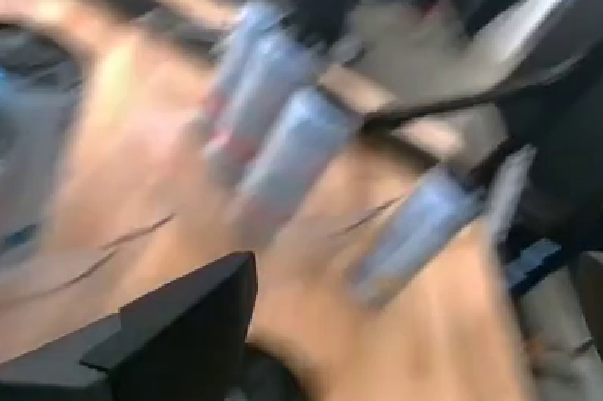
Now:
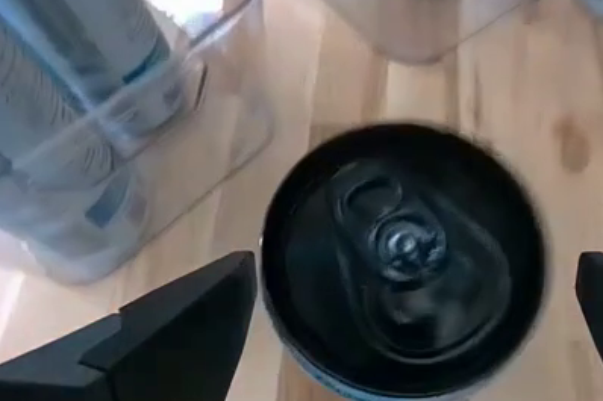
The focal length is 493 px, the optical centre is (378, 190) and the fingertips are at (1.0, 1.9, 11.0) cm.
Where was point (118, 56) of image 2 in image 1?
[13, 223]
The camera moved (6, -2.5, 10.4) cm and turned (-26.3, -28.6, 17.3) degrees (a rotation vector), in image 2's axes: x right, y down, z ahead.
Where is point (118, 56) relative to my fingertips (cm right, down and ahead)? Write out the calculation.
Same point in image 1: (13, 223)
Lens distortion: small
Without the rotation = (13, 223) rotated by (26.3, 28.6, -17.3) degrees = (293, 61)
Shift in x = 293 - 118 = 175 px
Pixels from centre = 293 - 378 = -85 px
Depth = (focal length * move right - pixels from centre * move ahead) / shift = (493 * 6 - (-85) * 10.4) / 175 = (2958 - (-884)) / 175 = 3842 / 175 = 22.0 cm
Right of the camera ≈ -11.8 cm
Down from the camera ≈ -6.0 cm
From the fingertips = (right, down, depth) - fingertips = (-11.8, -6.0, 22.0) - (1.0, 1.9, 11.0) = (-12.8, -7.9, 11.0) cm
Between the fingers? no
